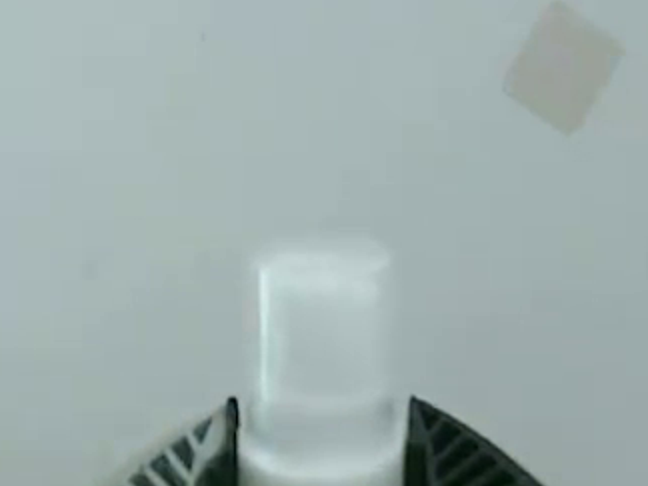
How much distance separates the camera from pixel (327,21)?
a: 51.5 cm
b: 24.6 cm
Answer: a: 51.5 cm
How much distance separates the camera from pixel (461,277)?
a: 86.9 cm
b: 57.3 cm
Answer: b: 57.3 cm
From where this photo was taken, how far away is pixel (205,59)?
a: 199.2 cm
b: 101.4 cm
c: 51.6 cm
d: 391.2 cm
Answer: c: 51.6 cm
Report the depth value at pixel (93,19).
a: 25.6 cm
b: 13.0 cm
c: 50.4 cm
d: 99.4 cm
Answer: c: 50.4 cm
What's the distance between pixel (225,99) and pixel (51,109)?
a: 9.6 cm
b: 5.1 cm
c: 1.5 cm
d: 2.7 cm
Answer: a: 9.6 cm
